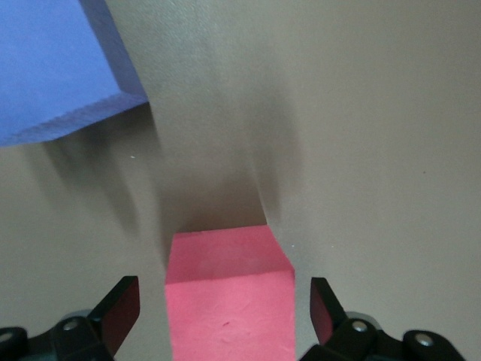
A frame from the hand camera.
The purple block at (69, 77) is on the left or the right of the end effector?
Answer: left
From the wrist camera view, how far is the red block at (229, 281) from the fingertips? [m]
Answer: 0.04
